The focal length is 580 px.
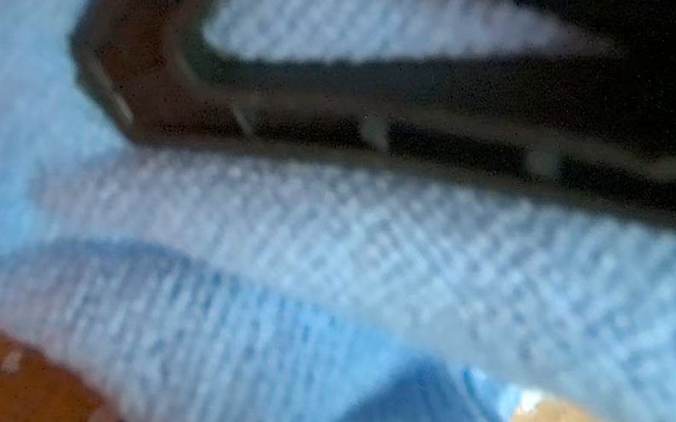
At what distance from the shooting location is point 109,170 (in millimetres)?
69

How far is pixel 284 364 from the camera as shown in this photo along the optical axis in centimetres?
7.2

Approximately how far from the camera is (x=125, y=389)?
72 mm

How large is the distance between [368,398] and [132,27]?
50 millimetres

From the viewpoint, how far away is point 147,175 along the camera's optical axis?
2.70 inches

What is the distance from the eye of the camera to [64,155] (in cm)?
6.8

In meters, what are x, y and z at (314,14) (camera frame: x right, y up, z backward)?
(-0.002, 0.019, -0.058)

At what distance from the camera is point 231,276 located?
7.2 cm

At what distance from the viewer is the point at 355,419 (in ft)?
0.25

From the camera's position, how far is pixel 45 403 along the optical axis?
9.7 cm

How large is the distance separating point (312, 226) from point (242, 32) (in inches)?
0.85

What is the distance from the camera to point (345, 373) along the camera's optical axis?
0.246 feet

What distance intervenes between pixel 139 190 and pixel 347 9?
33 millimetres

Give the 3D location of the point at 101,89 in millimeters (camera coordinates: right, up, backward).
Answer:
(-28, 13, -64)

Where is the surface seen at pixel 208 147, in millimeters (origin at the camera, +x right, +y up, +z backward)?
(-15, 7, -66)
